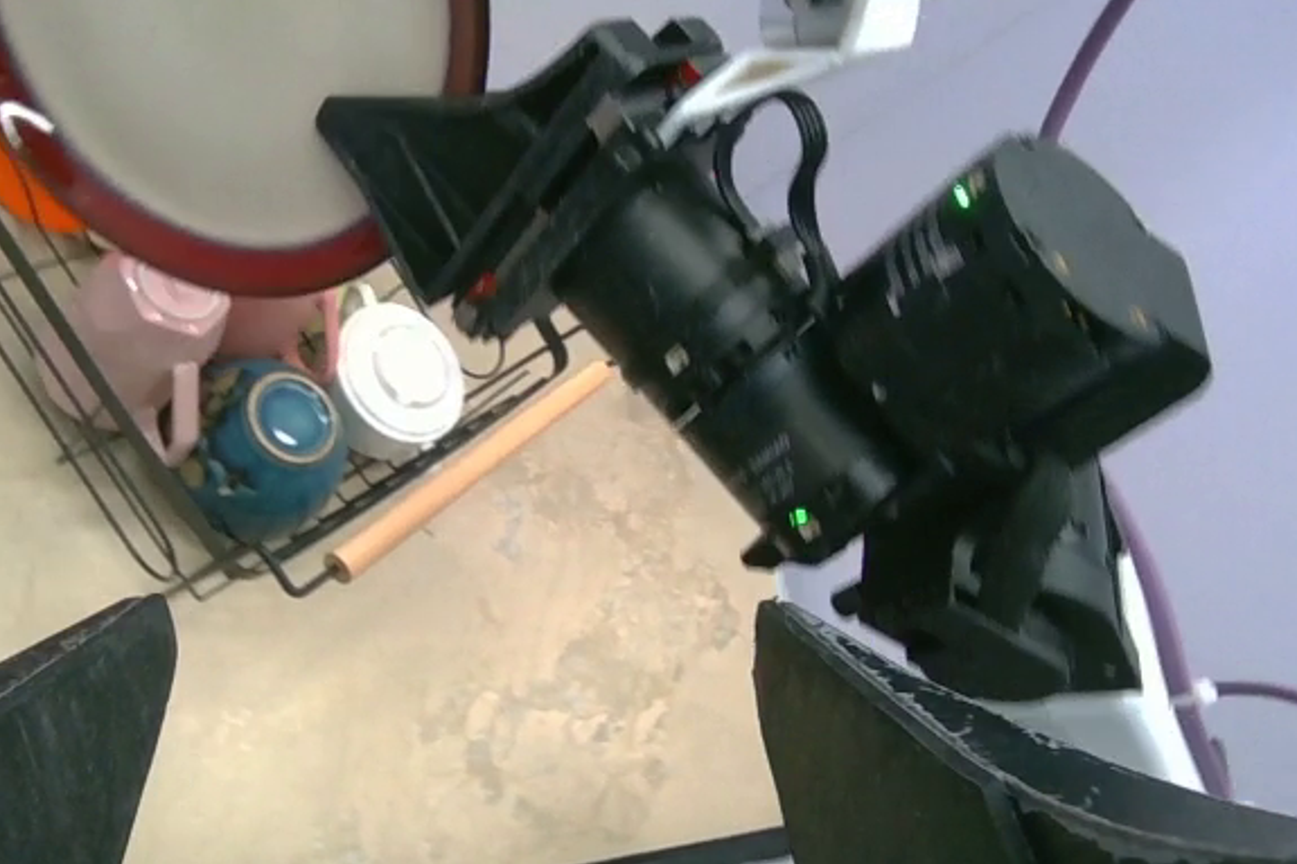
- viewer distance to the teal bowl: 23 inches
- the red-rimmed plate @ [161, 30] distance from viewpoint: 13 inches
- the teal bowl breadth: 4 inches
